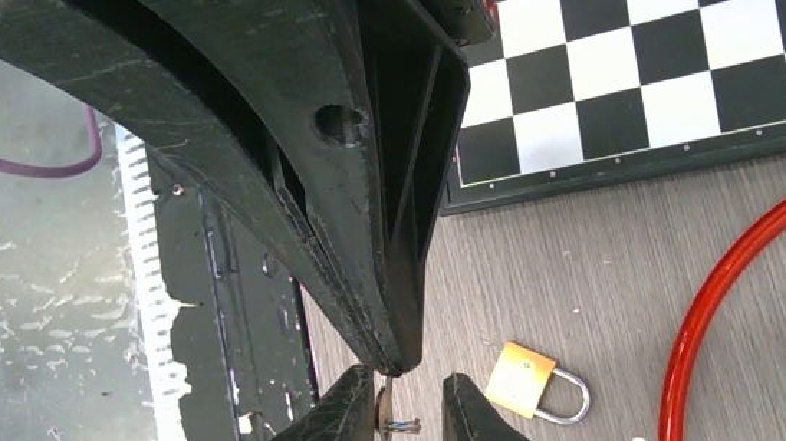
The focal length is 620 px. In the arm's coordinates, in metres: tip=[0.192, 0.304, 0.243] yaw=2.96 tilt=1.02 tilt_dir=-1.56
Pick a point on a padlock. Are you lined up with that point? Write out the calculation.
Padlock: at (523, 371)
Going straight down, the gripper lands at: (526, 382)
Offset right in the image ≈ -0.001 m
Offset up in the image ≈ 0.007 m
Image right, in the arm's axes = (cos(yaw), sin(yaw)) = (cos(2.96), sin(2.96)) = (-0.984, 0.181)
Image up, in the arm's axes = (-sin(yaw), cos(yaw)) = (-0.181, -0.984)
Move = offset right × image right + offset up × image up = -0.001 × (-0.984, 0.181) + 0.007 × (-0.181, -0.984) = (0.000, -0.007) m
Goal = tip + move = (0.192, 0.304) + (0.000, -0.007) = (0.192, 0.297) m
Distance to move = √(0.000² + (-0.007)²) = 0.007 m
Lined up (within 0.02 m)? 0.007 < 0.02, so yes
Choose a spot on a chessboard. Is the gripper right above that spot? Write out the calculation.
Chessboard: at (658, 69)
Going straight down, the gripper lands at: (526, 382)
Offset right in the image ≈ 0.076 m
Offset up in the image ≈ 0.171 m
Image right, in the arm's axes = (cos(yaw), sin(yaw)) = (cos(2.96), sin(2.96)) = (-0.984, 0.181)
Image up, in the arm's axes = (-sin(yaw), cos(yaw)) = (-0.181, -0.984)
Move = offset right × image right + offset up × image up = 0.076 × (-0.984, 0.181) + 0.171 × (-0.181, -0.984) = (-0.106, -0.155) m
Goal = tip + move = (0.192, 0.304) + (-0.106, -0.155) = (0.086, 0.149) m
Distance to move = √((-0.106)² + (-0.155)²) = 0.188 m
Lined up (within 0.02 m)? 0.188 ≥ 0.02, so no
